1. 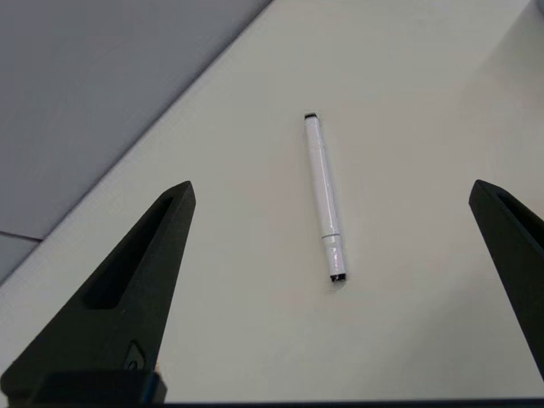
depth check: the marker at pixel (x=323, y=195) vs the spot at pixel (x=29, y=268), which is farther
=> The spot at pixel (x=29, y=268).
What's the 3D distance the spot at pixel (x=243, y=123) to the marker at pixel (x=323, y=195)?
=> 12 centimetres.
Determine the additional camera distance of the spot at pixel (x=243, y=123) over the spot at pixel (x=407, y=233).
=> 9 centimetres.
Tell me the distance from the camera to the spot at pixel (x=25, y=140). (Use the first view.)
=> 33 centimetres.
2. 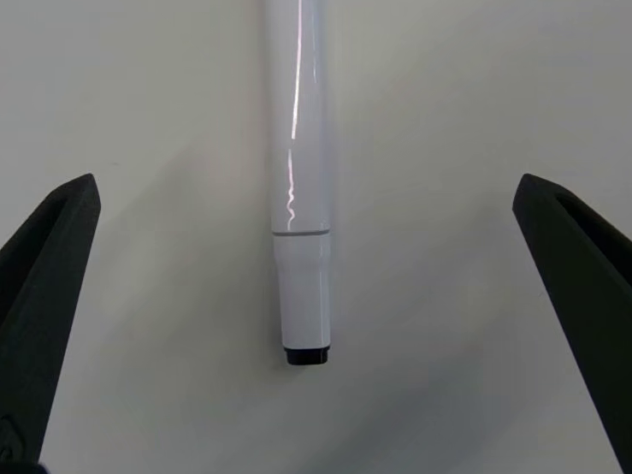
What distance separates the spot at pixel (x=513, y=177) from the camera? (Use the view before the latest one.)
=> 28 centimetres.
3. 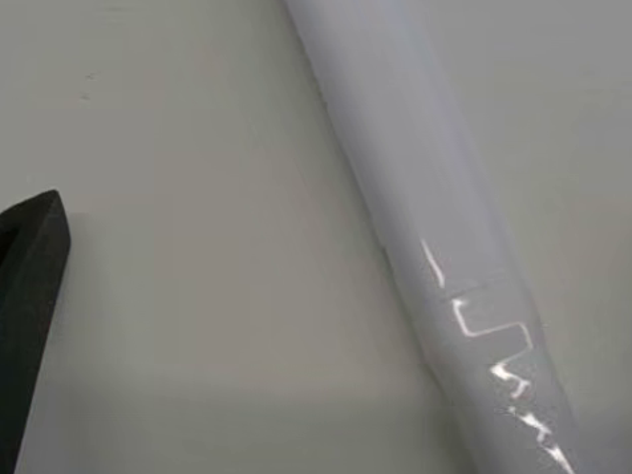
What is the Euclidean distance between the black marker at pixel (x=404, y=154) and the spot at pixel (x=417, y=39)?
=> 2 centimetres.
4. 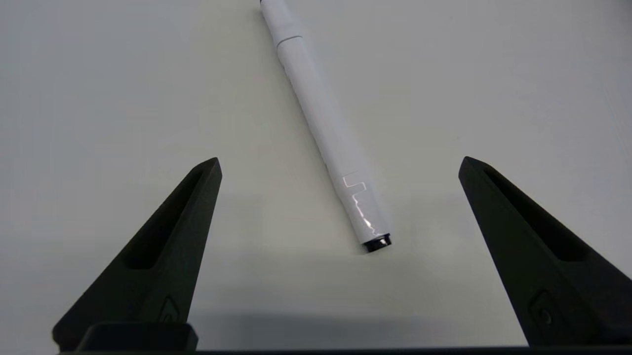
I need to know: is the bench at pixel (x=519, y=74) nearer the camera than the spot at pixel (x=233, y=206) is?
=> No.
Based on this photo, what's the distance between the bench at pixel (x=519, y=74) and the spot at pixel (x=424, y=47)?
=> 6 centimetres.
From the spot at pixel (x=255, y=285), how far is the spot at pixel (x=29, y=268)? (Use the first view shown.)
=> 25 centimetres.
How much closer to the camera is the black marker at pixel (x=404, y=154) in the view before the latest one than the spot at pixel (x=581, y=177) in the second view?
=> 3 centimetres.
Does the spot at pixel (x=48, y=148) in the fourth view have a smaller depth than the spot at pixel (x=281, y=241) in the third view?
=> No.
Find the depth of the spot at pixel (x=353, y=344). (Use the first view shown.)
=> 28 centimetres.
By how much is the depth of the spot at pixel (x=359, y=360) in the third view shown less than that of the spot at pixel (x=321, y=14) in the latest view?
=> 7 centimetres.
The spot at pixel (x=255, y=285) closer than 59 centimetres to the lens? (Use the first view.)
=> Yes.
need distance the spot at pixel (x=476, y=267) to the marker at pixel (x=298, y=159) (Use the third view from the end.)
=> 6 centimetres.
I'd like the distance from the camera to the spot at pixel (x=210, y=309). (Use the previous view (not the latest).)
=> 13 centimetres.
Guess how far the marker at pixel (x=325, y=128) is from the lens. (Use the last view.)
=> 17 centimetres.
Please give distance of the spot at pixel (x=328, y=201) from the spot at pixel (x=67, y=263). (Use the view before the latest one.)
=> 4 centimetres.
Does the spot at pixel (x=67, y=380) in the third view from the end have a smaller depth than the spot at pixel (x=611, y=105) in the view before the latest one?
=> No.
